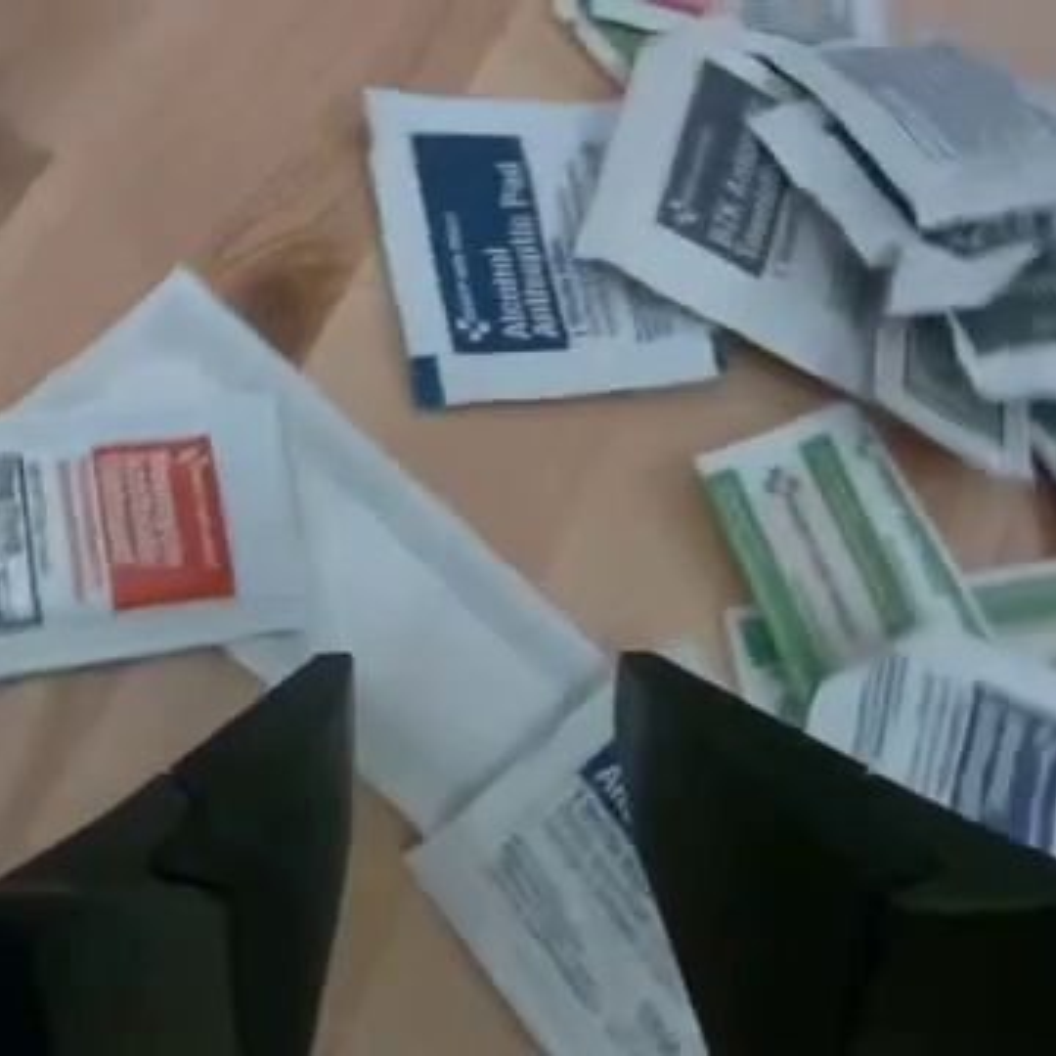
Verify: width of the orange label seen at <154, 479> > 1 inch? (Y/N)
N
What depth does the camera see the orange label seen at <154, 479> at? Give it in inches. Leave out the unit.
4.8
